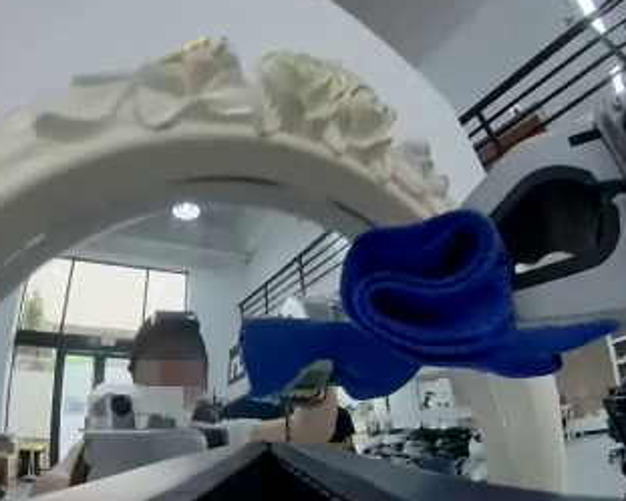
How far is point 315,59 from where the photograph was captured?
184 millimetres

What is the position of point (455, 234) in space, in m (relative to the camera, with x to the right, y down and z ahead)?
(0.053, -0.007, 0.111)

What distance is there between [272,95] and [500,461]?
0.349m

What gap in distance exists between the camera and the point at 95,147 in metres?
0.104

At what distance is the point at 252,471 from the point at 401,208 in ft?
0.613

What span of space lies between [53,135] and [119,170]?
3.2cm

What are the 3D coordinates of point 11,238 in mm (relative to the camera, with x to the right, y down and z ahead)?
(-114, -9, 83)

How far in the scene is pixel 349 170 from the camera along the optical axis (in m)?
0.197

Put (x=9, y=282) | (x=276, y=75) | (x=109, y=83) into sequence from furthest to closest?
(x=276, y=75)
(x=109, y=83)
(x=9, y=282)

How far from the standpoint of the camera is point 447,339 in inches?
3.79

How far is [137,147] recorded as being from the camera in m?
0.118

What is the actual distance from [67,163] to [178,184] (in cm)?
6.3

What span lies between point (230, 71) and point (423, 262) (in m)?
0.136

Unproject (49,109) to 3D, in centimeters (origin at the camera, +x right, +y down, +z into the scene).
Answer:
(-10.3, -6.2, 9.2)

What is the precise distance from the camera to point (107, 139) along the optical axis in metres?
0.108

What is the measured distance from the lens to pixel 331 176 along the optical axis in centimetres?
19.9

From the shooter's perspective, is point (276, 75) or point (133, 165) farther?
point (276, 75)

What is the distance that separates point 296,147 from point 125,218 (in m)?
0.104

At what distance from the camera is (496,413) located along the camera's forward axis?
23.6 cm

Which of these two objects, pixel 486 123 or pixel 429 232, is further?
pixel 486 123

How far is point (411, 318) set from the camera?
0.104m

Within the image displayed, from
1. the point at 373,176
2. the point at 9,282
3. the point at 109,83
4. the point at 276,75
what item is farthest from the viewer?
the point at 373,176

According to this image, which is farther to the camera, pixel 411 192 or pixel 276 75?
pixel 411 192
